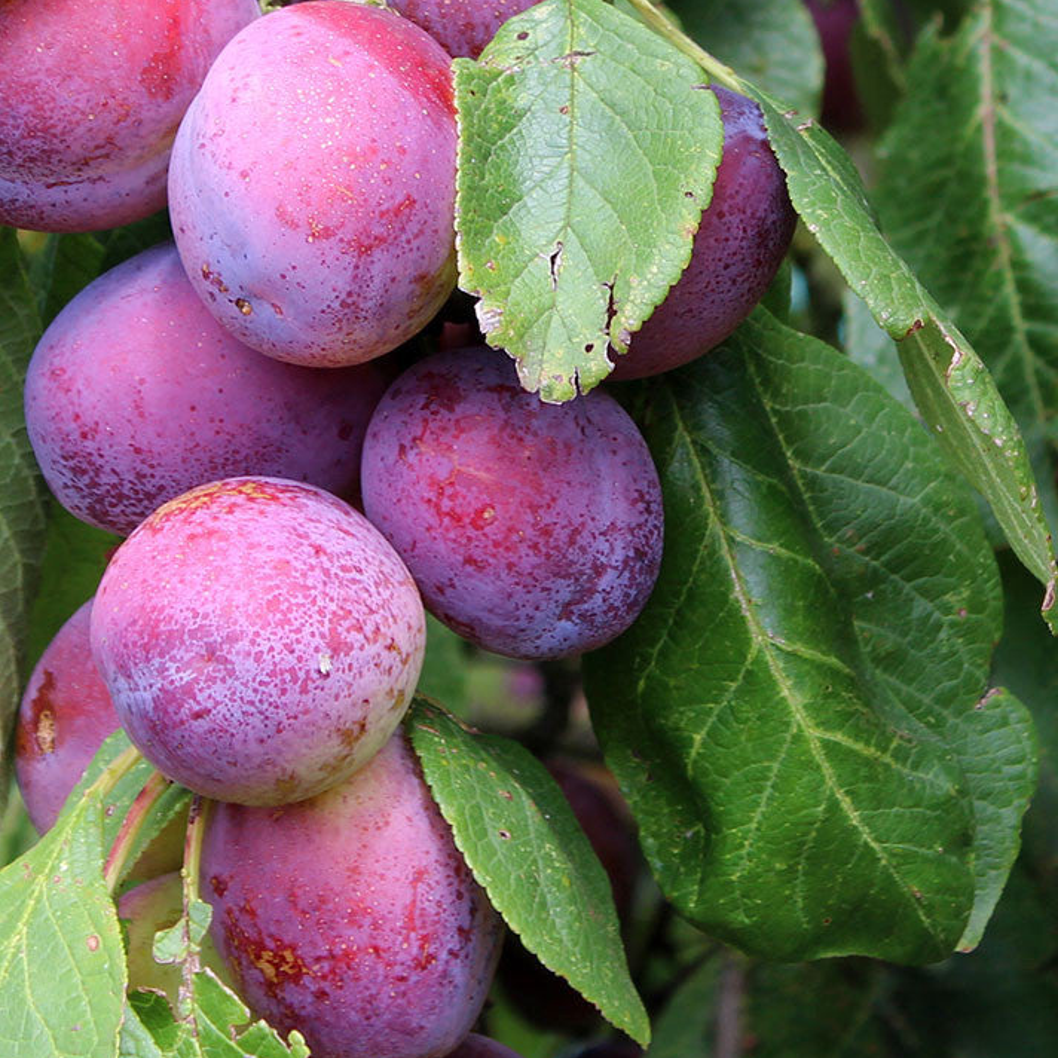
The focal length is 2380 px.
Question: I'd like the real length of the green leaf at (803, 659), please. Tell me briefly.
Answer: Maybe 92 millimeters.

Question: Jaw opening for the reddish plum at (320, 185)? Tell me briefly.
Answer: roughly 37 millimeters

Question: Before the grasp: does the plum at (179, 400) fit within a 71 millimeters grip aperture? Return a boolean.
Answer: true

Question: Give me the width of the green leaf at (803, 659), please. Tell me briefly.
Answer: roughly 59 millimeters

